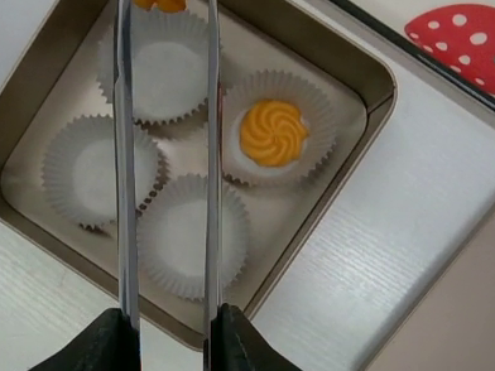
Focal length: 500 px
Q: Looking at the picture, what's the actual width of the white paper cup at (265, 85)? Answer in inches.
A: About 2.6 in.
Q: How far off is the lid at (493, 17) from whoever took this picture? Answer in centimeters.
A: Somewhere near 30.3 cm.
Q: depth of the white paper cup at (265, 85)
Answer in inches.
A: It's 11.8 in away.
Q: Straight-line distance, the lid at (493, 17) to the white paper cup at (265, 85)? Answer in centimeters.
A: Roughly 14.8 cm in a straight line.
